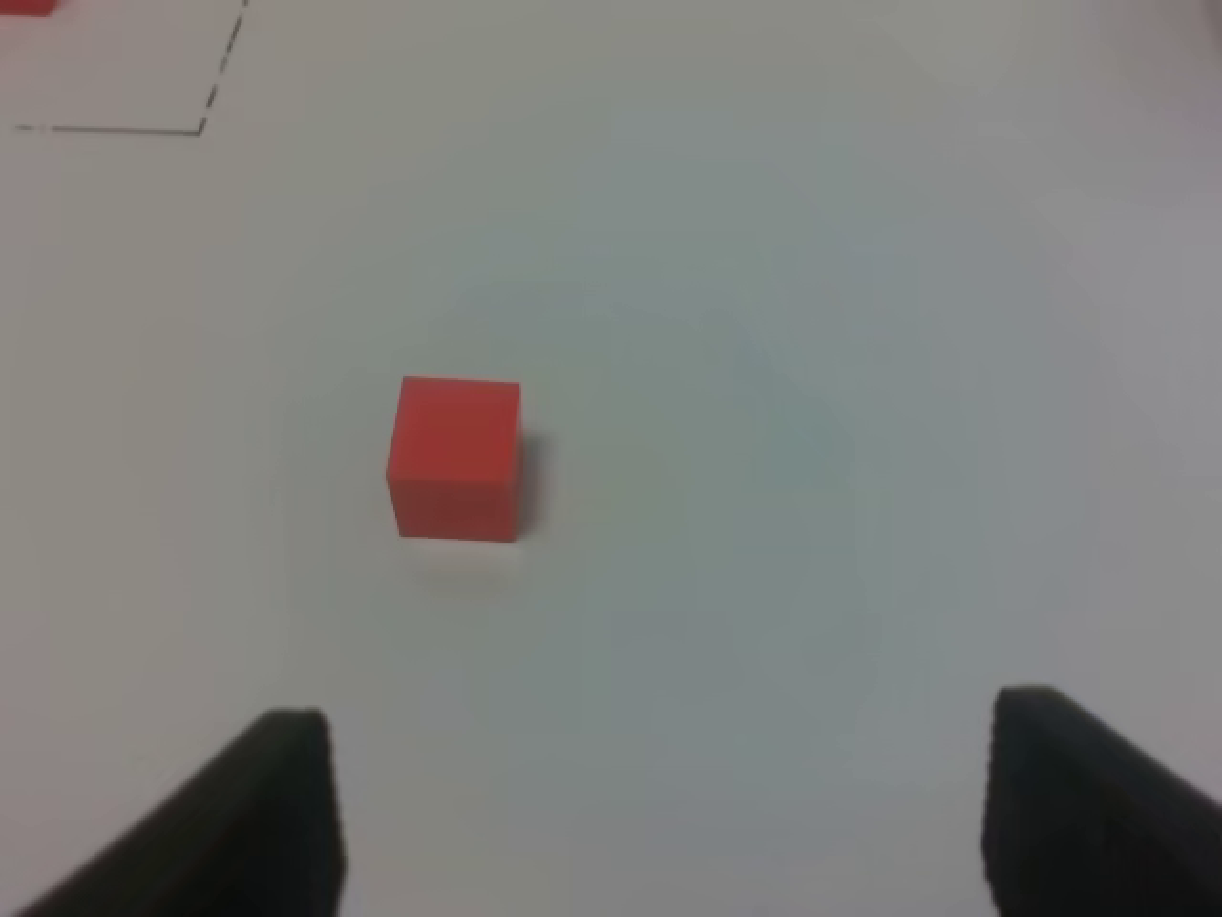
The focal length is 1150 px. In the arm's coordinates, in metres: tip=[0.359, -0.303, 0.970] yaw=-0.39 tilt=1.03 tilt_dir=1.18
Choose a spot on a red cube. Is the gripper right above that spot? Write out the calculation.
Red cube: at (457, 459)
Spot straight below the gripper: below the image
Gap right in the image ≈ -0.052 m
Gap up in the image ≈ 0.179 m
Image right, in the arm's axes = (cos(yaw), sin(yaw)) = (cos(-0.39), sin(-0.39)) = (0.925, -0.380)
Image up, in the arm's axes = (-sin(yaw), cos(yaw)) = (0.380, 0.925)
Move = gap right × image right + gap up × image up = -0.052 × (0.925, -0.380) + 0.179 × (0.380, 0.925) = (0.020, 0.185) m
New position = tip + move = (0.359, -0.303) + (0.020, 0.185) = (0.379, -0.118) m
Distance to move = √(0.020² + 0.185²) = 0.186 m
Lined up (within 0.02 m)? 0.186 ≥ 0.02, so no
